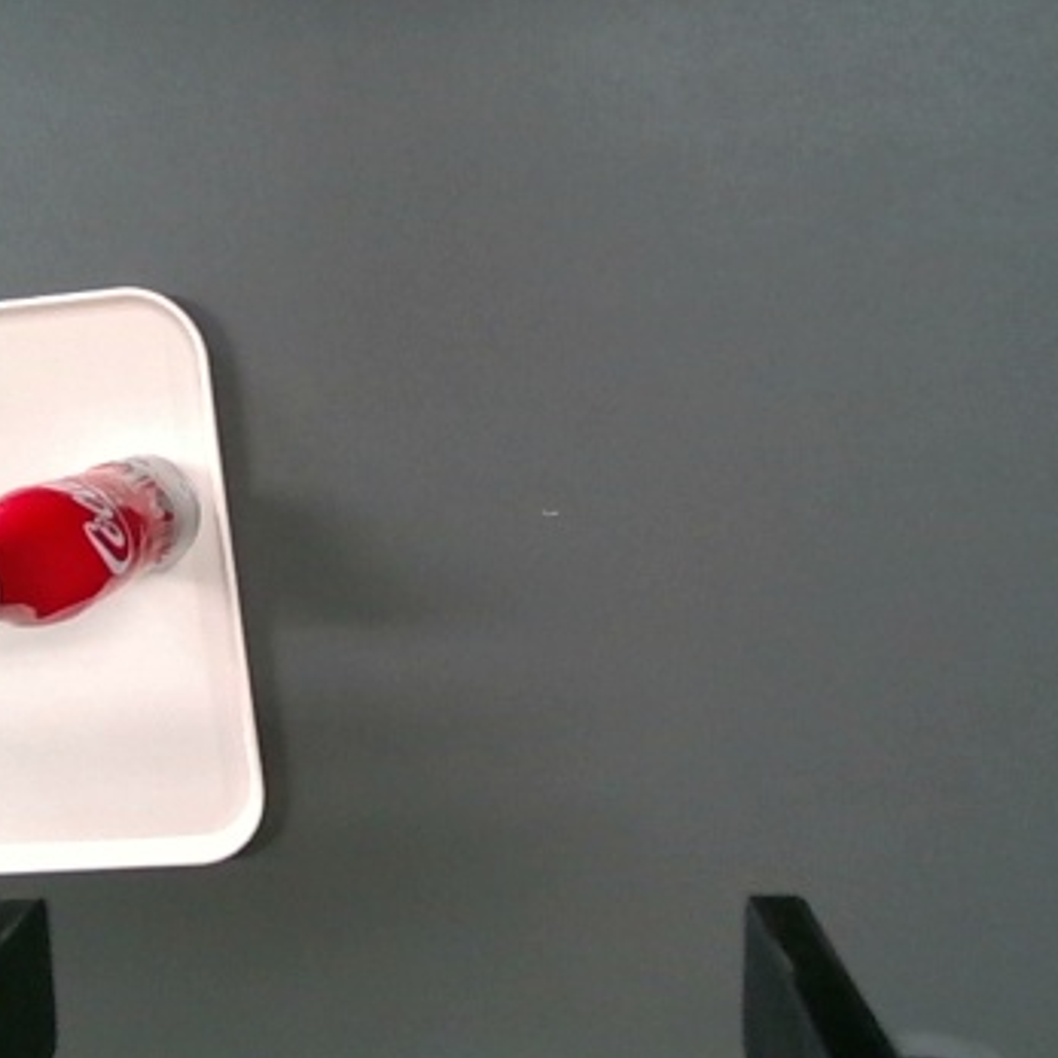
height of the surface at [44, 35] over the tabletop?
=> 0 mm
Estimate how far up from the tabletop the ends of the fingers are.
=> 376 mm
